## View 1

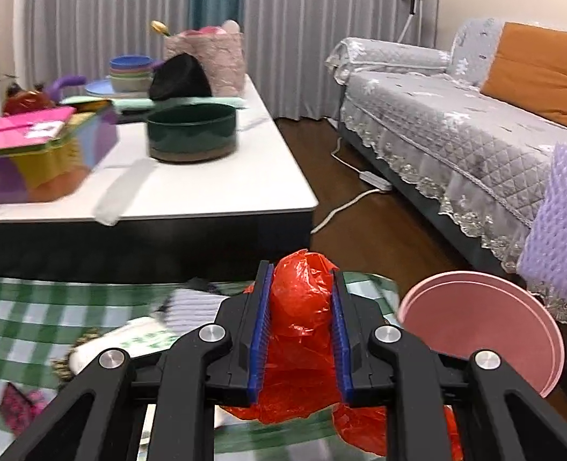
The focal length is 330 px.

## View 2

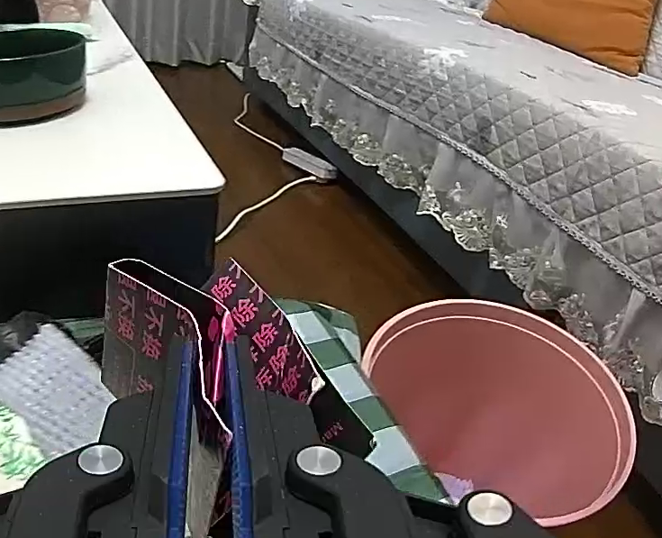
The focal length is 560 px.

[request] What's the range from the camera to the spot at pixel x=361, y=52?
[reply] 1.115 m
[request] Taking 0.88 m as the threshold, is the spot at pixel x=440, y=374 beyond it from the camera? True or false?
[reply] false
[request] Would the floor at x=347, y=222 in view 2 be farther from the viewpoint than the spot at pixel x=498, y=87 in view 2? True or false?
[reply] true
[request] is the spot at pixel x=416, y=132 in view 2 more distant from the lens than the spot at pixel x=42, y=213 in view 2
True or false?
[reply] true
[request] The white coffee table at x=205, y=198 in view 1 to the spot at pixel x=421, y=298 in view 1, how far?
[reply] 0.328 m
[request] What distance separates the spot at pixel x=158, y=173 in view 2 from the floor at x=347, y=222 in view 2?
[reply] 0.876 m
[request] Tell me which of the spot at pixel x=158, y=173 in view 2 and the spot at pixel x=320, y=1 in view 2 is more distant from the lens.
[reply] the spot at pixel x=320, y=1 in view 2
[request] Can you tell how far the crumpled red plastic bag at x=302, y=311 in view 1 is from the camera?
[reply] 0.108 m
